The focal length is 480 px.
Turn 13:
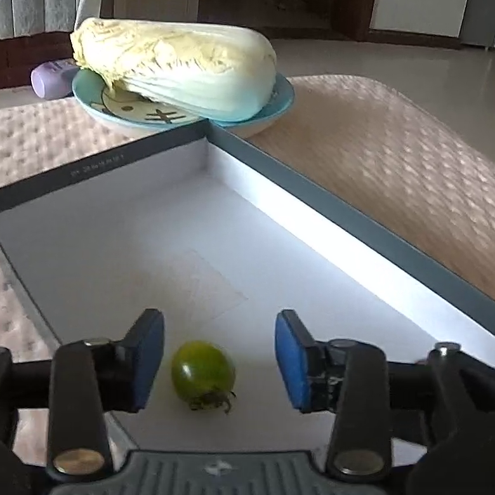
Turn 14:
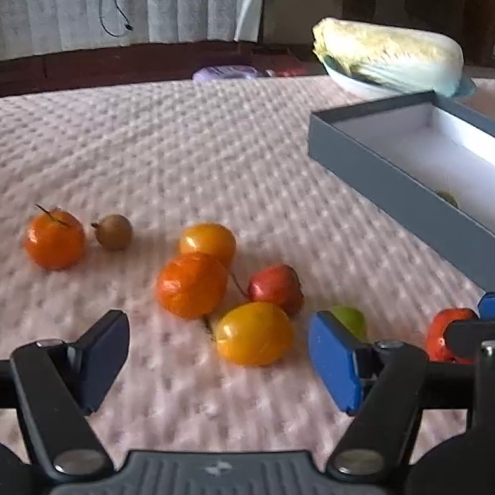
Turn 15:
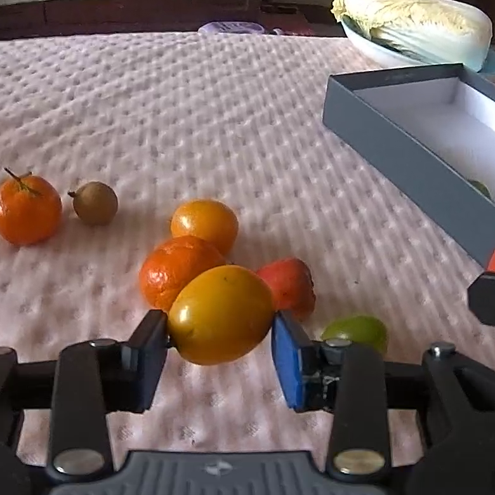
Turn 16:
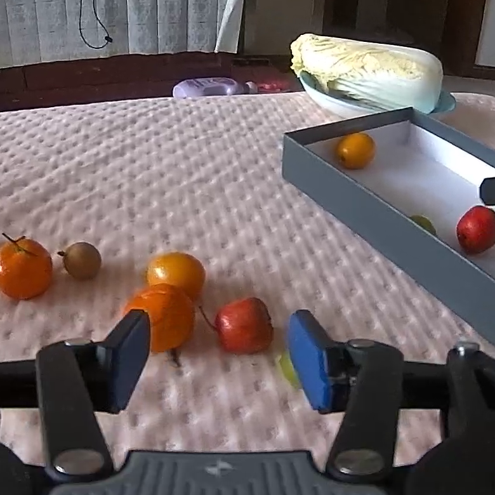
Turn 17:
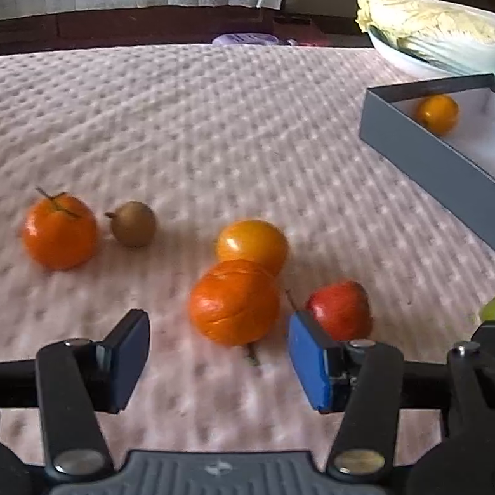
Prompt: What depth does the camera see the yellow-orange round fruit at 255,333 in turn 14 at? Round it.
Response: The depth of the yellow-orange round fruit at 255,333 in turn 14 is 0.22 meters.

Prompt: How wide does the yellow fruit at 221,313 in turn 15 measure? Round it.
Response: The span of the yellow fruit at 221,313 in turn 15 from edge to edge is 0.04 meters.

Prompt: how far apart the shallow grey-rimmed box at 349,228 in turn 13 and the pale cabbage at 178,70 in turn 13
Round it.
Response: The distance from the shallow grey-rimmed box at 349,228 in turn 13 to the pale cabbage at 178,70 in turn 13 is 0.21 meters.

